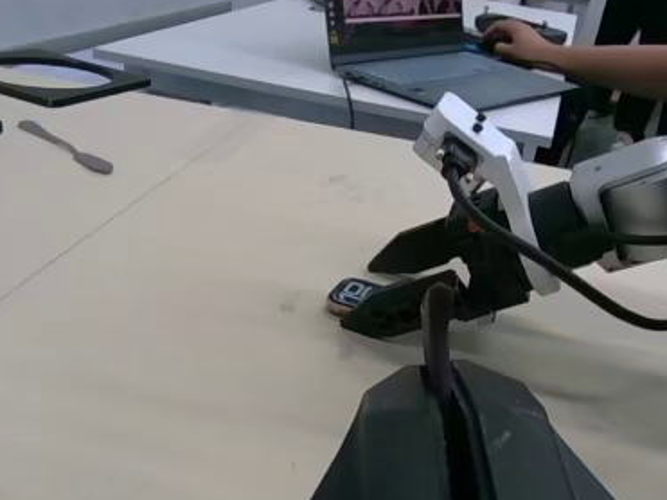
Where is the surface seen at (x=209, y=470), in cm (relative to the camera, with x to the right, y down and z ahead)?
(-5.3, 9.4, 29.7)

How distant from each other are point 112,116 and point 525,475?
2.300 feet

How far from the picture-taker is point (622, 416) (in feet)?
1.161

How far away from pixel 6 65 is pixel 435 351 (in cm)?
86.6

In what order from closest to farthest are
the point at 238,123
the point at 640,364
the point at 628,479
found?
1. the point at 628,479
2. the point at 640,364
3. the point at 238,123

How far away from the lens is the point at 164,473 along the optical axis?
0.293 meters

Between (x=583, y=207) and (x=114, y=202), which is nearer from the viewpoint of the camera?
(x=583, y=207)

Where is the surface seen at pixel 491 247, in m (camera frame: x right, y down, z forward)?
(0.084, -0.001, 0.372)

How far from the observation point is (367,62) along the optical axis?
1.137m

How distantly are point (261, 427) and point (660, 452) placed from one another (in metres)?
0.197

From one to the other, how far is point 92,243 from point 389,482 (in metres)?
0.435

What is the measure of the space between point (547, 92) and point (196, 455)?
0.936m

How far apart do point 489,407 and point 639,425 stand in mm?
314

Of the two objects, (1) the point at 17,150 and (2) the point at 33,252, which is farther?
(1) the point at 17,150

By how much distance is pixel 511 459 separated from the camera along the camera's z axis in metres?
0.068

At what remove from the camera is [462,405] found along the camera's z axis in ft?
0.256

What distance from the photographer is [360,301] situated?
40.8 centimetres

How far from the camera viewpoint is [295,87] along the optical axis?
104.3 cm

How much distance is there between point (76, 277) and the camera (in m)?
0.429

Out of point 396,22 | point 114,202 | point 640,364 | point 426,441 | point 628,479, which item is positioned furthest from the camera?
point 396,22

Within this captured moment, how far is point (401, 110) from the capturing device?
967 millimetres

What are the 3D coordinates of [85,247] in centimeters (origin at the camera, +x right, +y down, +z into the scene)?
(-15.8, -0.1, 46.4)

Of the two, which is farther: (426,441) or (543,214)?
(543,214)
